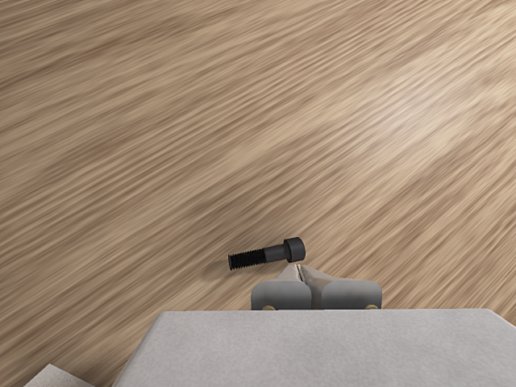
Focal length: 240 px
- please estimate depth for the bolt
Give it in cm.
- Approx. 18.0 centimeters.
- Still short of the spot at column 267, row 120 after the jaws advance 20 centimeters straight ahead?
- No.
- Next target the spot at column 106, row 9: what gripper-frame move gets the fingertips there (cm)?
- 14.1 centimeters to the left, 17.9 centimeters up and 8.9 centimeters forward.
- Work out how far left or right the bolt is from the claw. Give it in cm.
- 1.2 centimeters to the left.
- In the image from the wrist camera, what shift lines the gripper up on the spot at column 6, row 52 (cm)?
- 20.1 centimeters to the left and 13.8 centimeters up.
